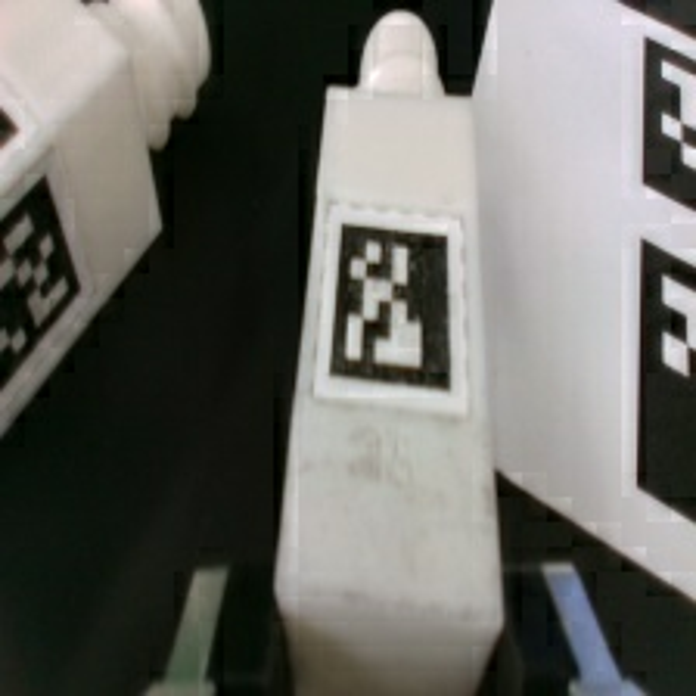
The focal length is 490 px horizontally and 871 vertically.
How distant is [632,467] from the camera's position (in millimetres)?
112

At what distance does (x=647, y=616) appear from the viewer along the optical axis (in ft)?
0.329

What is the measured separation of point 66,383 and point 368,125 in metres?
0.076

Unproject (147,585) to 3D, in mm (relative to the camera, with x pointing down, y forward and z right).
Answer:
(27, 97, -40)

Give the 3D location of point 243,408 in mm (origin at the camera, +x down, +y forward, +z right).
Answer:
(9, 113, -25)

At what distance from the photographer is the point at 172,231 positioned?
0.131m

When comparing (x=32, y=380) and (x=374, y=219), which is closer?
(x=374, y=219)

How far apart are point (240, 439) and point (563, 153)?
0.108 metres

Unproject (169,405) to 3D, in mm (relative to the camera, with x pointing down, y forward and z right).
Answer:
(8, 112, -42)

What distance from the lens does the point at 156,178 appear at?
13.8 cm

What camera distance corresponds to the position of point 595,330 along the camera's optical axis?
12.6 centimetres

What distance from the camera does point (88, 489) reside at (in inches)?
4.08

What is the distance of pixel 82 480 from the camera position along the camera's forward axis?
10.4 cm

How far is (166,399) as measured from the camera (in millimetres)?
112

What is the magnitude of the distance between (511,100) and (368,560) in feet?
0.406

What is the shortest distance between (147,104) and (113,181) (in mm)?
15

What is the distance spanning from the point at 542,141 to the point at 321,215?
9.7 cm

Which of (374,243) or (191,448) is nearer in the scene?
(374,243)

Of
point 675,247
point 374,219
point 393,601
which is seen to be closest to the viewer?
point 393,601

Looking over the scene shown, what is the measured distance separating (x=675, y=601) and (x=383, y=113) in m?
0.082

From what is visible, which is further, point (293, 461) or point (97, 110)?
point (97, 110)

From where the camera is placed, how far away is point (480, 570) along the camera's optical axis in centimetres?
6.3

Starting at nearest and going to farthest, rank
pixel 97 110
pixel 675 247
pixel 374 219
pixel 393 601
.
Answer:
pixel 393 601 < pixel 374 219 < pixel 97 110 < pixel 675 247
